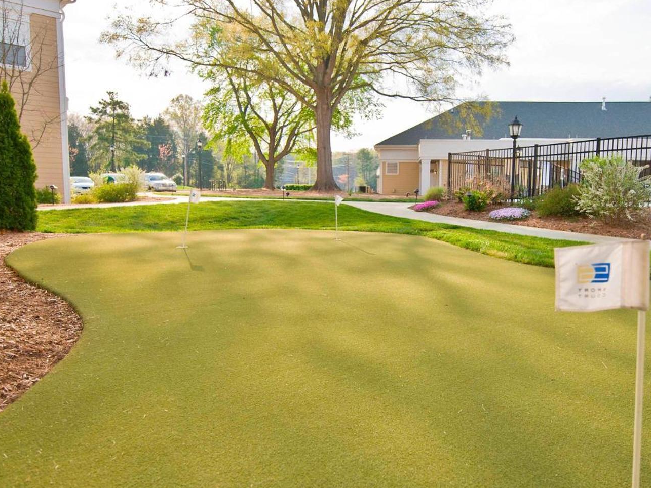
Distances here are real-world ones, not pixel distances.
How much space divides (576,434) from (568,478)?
40 centimetres

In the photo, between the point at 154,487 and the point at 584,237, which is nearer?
the point at 154,487

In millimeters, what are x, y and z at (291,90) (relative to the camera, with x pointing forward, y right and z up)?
(23831, -1472, 7050)

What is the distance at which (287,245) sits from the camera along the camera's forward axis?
841 centimetres

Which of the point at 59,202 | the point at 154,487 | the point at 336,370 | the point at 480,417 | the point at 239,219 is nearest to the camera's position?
the point at 154,487

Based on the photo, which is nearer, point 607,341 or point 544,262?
point 607,341

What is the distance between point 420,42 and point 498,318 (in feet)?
66.2

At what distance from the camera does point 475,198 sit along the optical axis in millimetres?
14568

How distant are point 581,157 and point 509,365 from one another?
17787mm

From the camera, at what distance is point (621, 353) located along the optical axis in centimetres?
334

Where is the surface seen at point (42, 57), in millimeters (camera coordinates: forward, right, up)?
(17356, -8864, 5920)

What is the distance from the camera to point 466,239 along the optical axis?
8874 millimetres

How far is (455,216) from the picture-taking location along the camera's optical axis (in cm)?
1478

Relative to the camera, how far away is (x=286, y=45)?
22647mm

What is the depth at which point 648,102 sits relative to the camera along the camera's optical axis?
30539 millimetres

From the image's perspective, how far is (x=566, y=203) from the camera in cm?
1157

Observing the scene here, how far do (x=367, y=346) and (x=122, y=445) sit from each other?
67.5 inches

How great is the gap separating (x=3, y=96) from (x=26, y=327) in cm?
721

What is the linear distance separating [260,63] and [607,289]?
23.0 meters

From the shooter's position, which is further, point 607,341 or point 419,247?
point 419,247

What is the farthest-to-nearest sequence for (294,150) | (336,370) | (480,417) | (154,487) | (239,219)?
1. (294,150)
2. (239,219)
3. (336,370)
4. (480,417)
5. (154,487)

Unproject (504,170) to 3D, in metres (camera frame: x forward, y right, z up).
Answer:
(16.97, 6.14, 2.52)

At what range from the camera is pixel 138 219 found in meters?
13.5
